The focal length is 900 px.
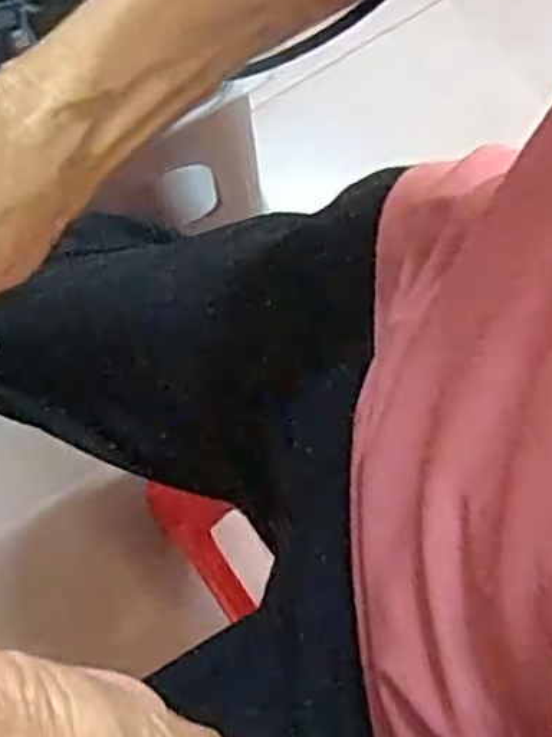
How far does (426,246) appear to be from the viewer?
0.445 m

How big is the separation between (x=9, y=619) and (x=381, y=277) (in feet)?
2.070

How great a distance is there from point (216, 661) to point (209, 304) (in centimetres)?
20.7

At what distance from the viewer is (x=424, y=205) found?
0.458 m

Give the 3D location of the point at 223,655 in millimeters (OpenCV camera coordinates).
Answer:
(-30, 162, 505)

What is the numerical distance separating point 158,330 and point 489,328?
234 mm

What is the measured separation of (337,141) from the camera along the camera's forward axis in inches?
22.76

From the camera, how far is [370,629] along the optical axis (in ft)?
1.337

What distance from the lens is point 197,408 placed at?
0.547 meters

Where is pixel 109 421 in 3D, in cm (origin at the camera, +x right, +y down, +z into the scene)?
(-10.1, 3.2, 54.0)

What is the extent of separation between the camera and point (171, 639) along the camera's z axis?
0.936 m

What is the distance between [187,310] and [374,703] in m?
0.249

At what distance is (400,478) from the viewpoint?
1.311ft

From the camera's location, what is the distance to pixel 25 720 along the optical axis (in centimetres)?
17.6

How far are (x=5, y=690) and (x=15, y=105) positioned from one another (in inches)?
5.39

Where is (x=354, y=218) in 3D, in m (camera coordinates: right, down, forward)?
(0.044, -0.088, 0.543)

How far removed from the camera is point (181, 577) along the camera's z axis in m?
0.979
